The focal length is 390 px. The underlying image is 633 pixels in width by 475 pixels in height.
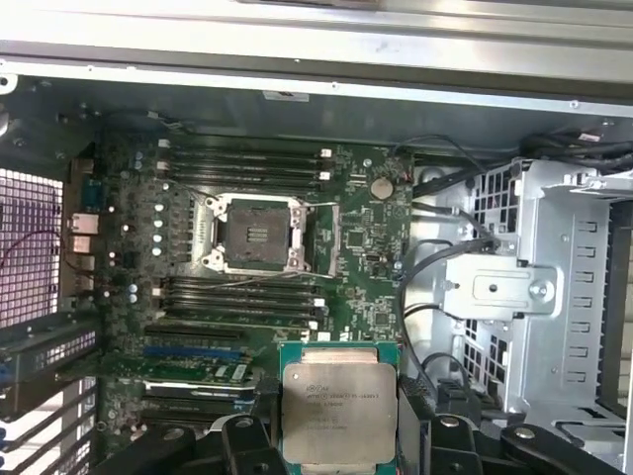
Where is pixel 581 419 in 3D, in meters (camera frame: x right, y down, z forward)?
(0.185, 0.122, 0.269)

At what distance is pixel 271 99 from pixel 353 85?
71 mm

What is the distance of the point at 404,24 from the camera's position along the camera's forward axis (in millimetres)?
395

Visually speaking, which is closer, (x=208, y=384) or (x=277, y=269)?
(x=208, y=384)

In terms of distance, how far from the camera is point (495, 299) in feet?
0.966

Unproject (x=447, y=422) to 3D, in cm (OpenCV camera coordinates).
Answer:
(3.8, 5.2, 11.3)

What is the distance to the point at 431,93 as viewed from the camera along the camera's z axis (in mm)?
224

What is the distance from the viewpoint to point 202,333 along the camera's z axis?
0.371 meters

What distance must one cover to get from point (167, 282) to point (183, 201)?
0.078 meters

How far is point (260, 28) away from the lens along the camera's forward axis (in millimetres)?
392

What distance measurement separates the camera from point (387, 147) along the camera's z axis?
0.374 metres

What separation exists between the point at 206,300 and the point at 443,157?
270 mm

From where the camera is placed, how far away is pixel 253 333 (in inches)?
14.81

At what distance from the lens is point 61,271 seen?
1.107ft

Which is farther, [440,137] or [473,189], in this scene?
[473,189]

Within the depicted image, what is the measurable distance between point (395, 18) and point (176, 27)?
0.220 meters

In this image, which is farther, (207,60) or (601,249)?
(601,249)
